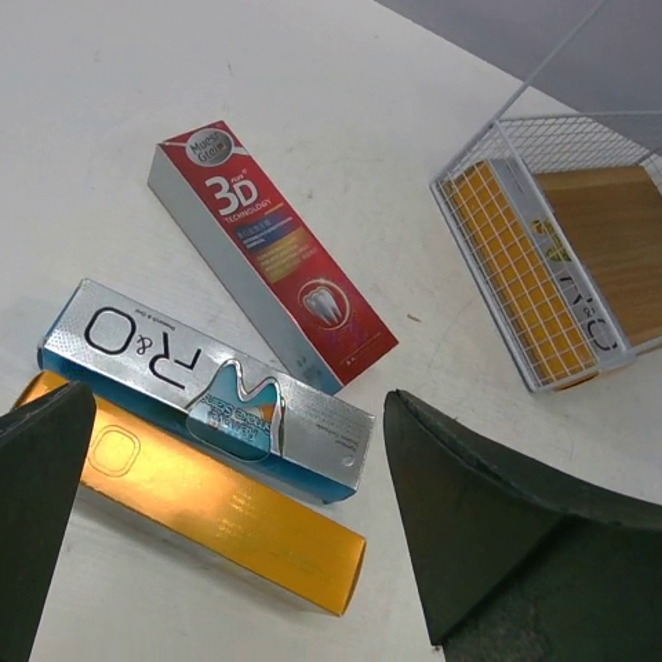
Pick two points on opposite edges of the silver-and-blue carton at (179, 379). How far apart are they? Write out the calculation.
True size ≈ 18.3 cm
Edges: (56, 320), (362, 467)
Size in the image = √((362 - 56)² + (467 - 320)²) = 339 px
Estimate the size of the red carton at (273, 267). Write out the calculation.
True size ≈ 19.0 cm
Edges: (172, 138), (357, 374)
Size in the image = √((357 - 172)² + (374 - 138)²) = 300 px
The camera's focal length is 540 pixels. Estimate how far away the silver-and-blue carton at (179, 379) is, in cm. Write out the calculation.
Depth = focal length · true size / size in the image = 540 · 18.3 / 339 = 29.2 cm
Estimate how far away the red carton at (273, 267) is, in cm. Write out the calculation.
Depth = focal length · true size / size in the image = 540 · 19.0 / 300 = 34.2 cm
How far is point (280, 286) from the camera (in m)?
0.331
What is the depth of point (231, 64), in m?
0.450
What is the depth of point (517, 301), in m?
0.417
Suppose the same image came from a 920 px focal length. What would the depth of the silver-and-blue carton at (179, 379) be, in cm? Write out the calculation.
Depth = focal length · true size / size in the image = 920 · 18.3 / 339 = 49.7 cm
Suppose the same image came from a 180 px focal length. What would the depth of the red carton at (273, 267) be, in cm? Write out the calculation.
Depth = focal length · true size / size in the image = 180 · 19.0 / 300 = 11.4 cm
